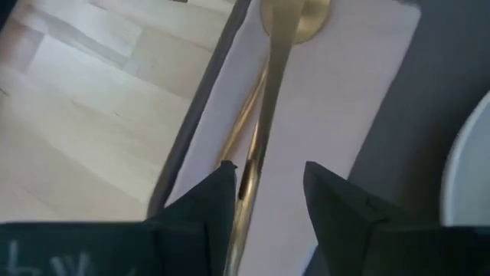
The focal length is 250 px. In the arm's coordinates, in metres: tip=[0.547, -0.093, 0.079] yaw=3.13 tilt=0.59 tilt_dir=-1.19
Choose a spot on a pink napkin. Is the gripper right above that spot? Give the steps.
Pink napkin: at (337, 92)
Going straight down, the gripper lands at: (282, 180)
Offset right in the picture ≈ 0.041 m
Offset up in the picture ≈ 0.064 m
Picture right, in the arm's axes = (cos(yaw), sin(yaw)) = (cos(3.13), sin(3.13)) = (-1.000, 0.012)
Picture up, in the arm's axes = (-sin(yaw), cos(yaw)) = (-0.012, -1.000)
Move = offset right * picture right + offset up * picture up = 0.041 * (-1.000, 0.012) + 0.064 * (-0.012, -1.000) = (-0.042, -0.064) m
Target = tip + move = (0.547, -0.093) + (-0.042, -0.064) = (0.505, -0.157) m
Length of the move = sqrt((-0.042)^2 + (-0.064)^2) = 0.077 m
Lined up (within 0.02 m)? 0.077 >= 0.02, so no
